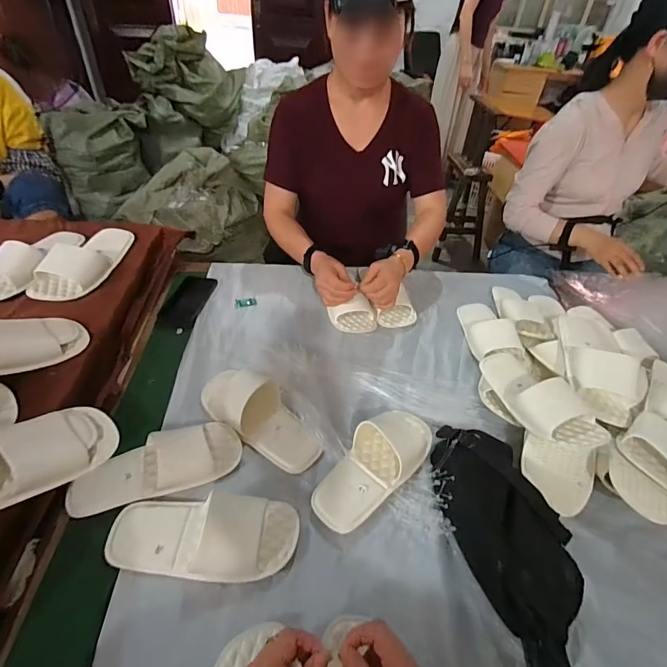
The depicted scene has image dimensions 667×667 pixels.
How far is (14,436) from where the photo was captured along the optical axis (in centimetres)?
47.0

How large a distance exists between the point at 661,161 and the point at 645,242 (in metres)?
0.369

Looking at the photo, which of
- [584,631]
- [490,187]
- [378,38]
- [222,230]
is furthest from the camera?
[490,187]

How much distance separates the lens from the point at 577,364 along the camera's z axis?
713 mm

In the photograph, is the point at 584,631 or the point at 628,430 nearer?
the point at 584,631

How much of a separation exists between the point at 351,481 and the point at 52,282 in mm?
617

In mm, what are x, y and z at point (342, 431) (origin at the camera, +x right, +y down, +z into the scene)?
(14, 160, 647)

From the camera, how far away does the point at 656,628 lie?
47.6 centimetres

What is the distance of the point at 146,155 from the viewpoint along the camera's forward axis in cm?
223.0

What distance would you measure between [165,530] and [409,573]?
316 millimetres

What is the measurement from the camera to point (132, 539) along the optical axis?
50.6 cm

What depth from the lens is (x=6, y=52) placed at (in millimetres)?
1592

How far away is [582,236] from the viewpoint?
3.434ft

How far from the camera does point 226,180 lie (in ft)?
5.809

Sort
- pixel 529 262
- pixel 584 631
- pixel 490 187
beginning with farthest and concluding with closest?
pixel 490 187 → pixel 529 262 → pixel 584 631

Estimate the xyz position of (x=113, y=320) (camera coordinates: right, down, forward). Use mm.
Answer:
(-377, -22, 683)

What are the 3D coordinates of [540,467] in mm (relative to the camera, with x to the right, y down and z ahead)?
(314, 201, 593)

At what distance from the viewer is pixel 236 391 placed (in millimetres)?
643

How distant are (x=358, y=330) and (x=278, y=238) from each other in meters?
0.321

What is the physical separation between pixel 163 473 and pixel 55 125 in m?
2.165

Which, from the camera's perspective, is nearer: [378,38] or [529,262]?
[378,38]

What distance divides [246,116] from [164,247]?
1.946 metres

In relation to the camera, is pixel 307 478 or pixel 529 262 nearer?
pixel 307 478
